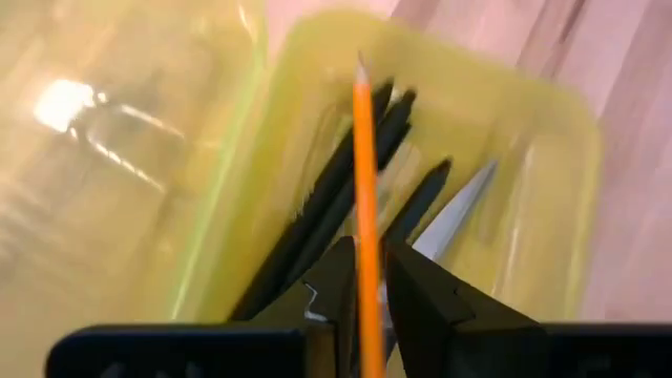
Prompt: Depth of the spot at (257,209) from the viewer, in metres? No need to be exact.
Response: About 0.15 m.

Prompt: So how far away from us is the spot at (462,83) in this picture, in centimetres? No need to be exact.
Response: Maybe 18 cm.

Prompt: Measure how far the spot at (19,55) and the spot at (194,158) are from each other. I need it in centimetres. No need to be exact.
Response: 8 cm or so.

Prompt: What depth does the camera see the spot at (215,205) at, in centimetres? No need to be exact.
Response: 15 cm from the camera.

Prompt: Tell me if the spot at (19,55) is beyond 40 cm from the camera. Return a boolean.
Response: False

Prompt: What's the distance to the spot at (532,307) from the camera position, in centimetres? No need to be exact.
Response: Maybe 17 cm.

